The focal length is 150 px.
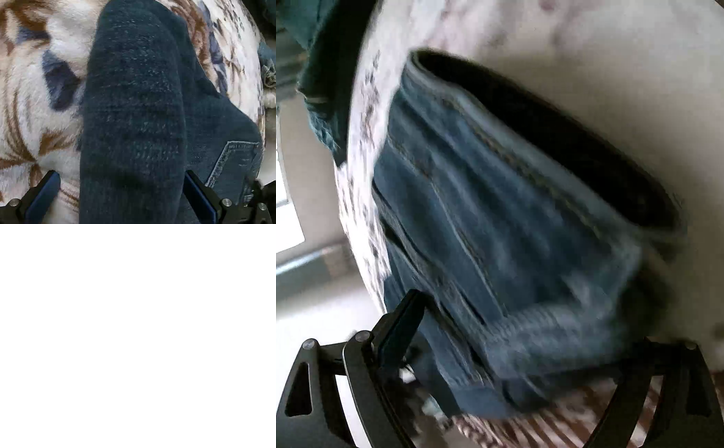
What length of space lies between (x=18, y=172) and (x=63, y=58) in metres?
0.080

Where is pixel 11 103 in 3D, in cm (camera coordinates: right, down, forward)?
(-7.4, -0.7, 6.3)

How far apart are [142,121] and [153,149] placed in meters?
0.016

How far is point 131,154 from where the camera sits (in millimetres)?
73

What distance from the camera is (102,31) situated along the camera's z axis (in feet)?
0.268

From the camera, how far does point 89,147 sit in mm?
76

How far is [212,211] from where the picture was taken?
61 mm

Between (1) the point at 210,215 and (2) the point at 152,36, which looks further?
(2) the point at 152,36

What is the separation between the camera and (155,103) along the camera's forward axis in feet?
0.255

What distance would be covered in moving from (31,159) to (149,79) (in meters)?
0.086

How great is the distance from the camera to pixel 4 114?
0.061m

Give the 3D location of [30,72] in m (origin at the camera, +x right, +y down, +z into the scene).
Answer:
(-0.063, -0.027, 0.069)

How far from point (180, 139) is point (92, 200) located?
62 mm

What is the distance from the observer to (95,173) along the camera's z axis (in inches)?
2.87

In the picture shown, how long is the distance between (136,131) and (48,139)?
54 millimetres

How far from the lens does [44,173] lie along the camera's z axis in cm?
7.5

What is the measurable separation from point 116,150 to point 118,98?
0.089ft

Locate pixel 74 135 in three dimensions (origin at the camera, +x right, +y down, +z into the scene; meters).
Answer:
(-0.040, 0.014, 0.085)

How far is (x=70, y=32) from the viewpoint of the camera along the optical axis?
0.266 feet
